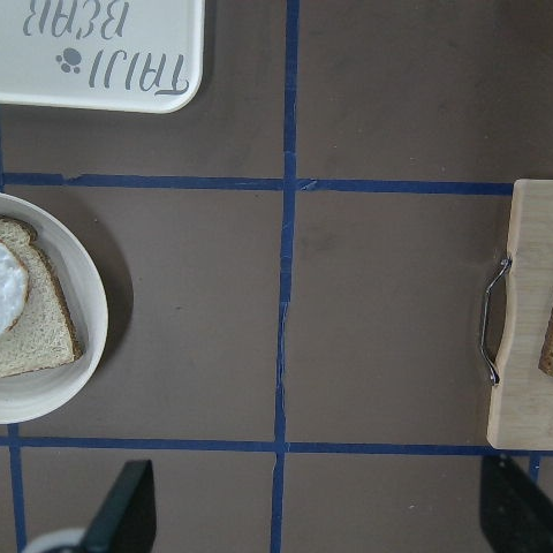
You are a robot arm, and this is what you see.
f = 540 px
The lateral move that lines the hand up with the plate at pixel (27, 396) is 229 mm to the left.
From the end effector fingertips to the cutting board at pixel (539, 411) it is 389 mm.
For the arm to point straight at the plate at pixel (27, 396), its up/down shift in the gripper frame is 81 mm down.
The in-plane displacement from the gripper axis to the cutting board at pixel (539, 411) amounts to 221 mm to the right and 96 mm down.
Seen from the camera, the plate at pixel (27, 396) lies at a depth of 468 mm.
